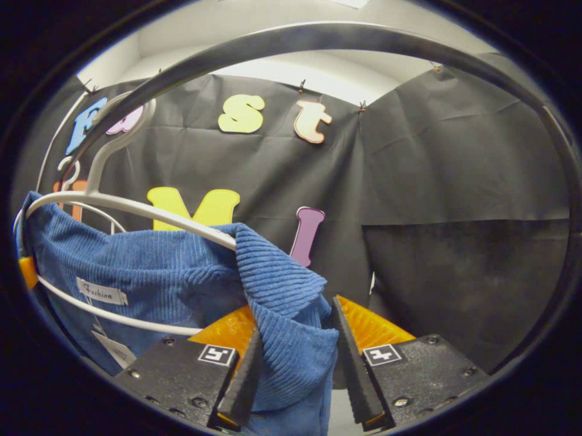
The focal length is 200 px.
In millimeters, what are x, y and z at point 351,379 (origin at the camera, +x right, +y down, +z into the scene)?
(27, 81, 57)

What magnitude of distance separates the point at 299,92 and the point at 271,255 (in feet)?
3.24

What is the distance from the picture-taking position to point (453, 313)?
1.271ft

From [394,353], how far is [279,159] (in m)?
0.73

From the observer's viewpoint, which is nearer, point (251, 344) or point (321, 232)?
point (251, 344)

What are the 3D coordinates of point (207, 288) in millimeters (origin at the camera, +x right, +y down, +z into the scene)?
(-64, 60, 134)

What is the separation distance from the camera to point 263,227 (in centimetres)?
68.4

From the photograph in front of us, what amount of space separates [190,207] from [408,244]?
0.78m

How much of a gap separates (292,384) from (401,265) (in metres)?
0.70

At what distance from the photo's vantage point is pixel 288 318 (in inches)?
3.91

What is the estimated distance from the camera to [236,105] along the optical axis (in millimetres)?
675

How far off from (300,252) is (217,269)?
1.923 feet

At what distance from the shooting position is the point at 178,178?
61.7cm

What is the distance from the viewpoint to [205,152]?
0.64m

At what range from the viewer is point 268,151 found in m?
0.71

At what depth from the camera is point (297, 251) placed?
0.70 metres

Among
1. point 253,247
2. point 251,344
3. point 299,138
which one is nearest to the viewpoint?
point 251,344

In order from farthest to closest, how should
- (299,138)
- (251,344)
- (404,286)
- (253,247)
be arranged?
(299,138)
(404,286)
(253,247)
(251,344)

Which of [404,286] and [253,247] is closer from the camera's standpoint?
[253,247]

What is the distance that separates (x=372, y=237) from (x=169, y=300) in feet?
2.62

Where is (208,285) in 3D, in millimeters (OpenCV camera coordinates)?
(-63, 56, 133)

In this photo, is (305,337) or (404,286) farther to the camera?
(404,286)

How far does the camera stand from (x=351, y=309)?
0.12 m
